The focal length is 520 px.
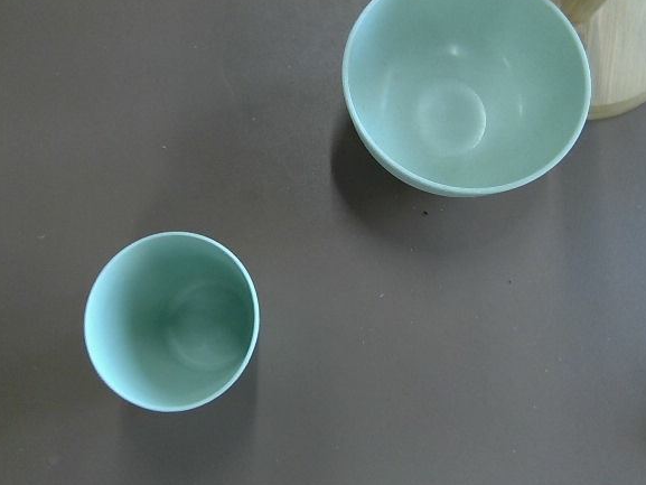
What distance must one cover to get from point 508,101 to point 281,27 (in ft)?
0.505

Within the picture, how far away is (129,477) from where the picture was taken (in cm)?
29.1

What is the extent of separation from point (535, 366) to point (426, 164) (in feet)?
0.446

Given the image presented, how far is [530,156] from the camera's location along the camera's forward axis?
28.3 cm

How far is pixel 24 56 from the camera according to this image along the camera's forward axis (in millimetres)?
336

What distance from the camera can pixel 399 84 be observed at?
320mm

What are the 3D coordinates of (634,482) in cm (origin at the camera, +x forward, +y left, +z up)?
(29.1, -17.6, -13.6)

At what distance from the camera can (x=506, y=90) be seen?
315 mm

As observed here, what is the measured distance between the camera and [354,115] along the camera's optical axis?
27.0 centimetres

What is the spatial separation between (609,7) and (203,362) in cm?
34.1

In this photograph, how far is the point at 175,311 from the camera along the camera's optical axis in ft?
0.998

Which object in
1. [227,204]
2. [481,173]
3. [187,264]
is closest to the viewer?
[187,264]

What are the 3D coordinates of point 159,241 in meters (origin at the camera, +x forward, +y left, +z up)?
(0.236, 0.074, 0.001)

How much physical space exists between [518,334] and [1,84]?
1.176 ft

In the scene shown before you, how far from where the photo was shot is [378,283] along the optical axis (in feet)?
1.020

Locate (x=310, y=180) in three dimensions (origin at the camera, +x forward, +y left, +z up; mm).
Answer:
(322, 8, 38)

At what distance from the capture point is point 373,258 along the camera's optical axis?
314 millimetres

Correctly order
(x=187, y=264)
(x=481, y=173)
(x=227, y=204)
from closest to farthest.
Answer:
(x=187, y=264)
(x=481, y=173)
(x=227, y=204)

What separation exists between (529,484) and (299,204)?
0.208 meters

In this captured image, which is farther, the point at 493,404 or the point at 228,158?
the point at 228,158

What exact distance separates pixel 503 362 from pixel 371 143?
15.0 cm

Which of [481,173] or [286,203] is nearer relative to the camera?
[481,173]

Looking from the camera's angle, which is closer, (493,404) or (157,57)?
(493,404)
